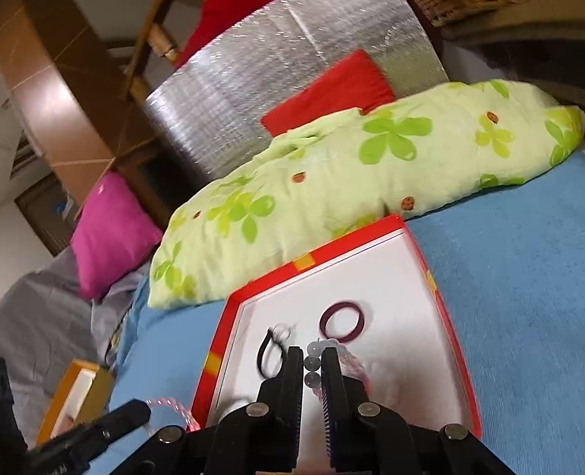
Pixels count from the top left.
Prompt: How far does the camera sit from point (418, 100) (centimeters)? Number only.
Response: 34.1

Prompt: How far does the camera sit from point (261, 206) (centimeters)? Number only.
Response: 39.8

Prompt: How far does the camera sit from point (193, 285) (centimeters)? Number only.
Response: 46.9

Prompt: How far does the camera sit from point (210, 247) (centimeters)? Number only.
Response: 45.0

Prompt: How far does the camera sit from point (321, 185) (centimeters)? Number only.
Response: 35.8

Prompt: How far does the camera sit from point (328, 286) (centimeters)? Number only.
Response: 33.2

